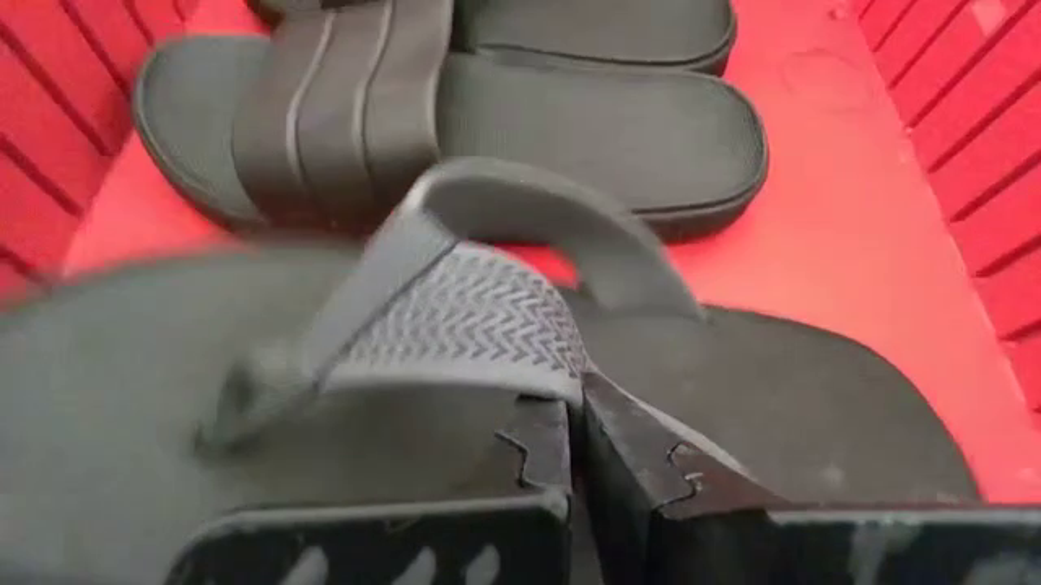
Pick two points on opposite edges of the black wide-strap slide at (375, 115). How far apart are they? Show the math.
Physical span ~ 25.5 cm
Edges: (135, 112), (758, 121)
Span in pixels = sqrt((758 - 135)**2 + (121 - 112)**2) = 623 px
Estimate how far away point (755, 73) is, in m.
0.296
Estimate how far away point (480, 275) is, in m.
0.098
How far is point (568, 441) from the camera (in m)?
0.077
